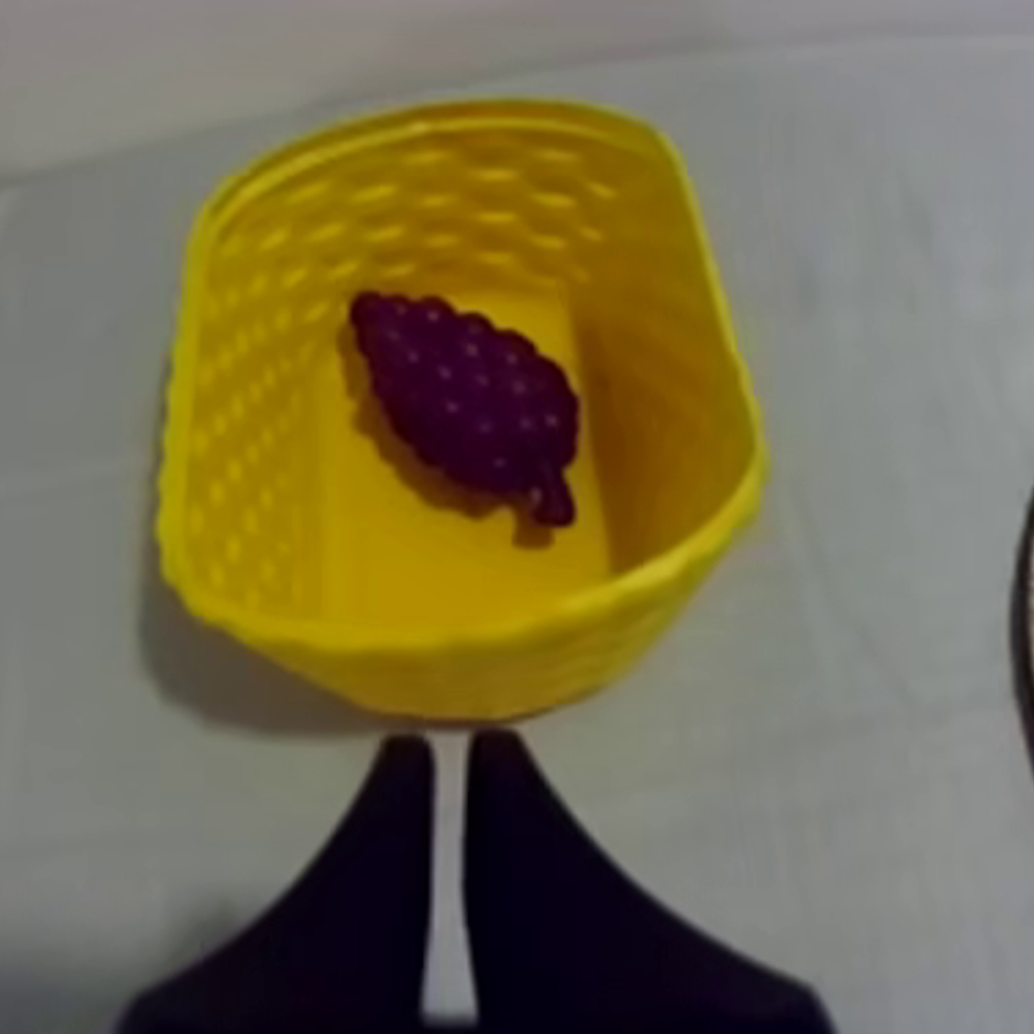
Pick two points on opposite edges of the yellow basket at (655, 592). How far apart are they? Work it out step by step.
Physical size ≈ 20.0 cm
Opposite edges: (167, 399), (758, 418)
Size in pixels = √((758 - 167)² + (418 - 399)²) = 591 px
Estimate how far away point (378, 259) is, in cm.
47.1
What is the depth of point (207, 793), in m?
0.411
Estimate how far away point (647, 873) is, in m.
0.366
